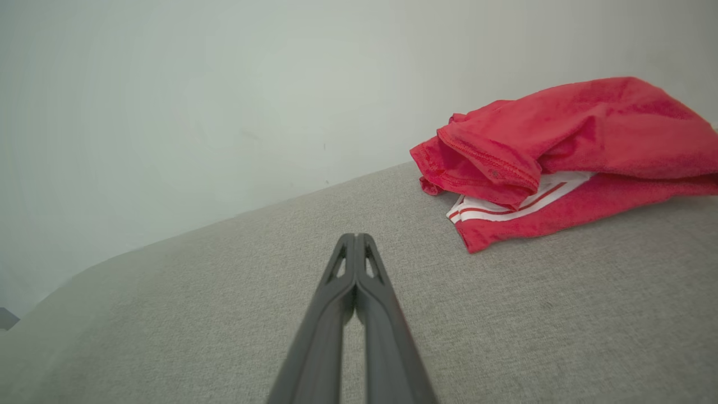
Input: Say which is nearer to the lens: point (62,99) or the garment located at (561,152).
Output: The garment located at (561,152).
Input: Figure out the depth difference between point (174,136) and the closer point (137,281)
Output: 10.4 inches.
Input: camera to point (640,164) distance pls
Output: 7.1 inches.
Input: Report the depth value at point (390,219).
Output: 11.4 inches.
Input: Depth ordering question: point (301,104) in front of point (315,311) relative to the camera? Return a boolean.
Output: False
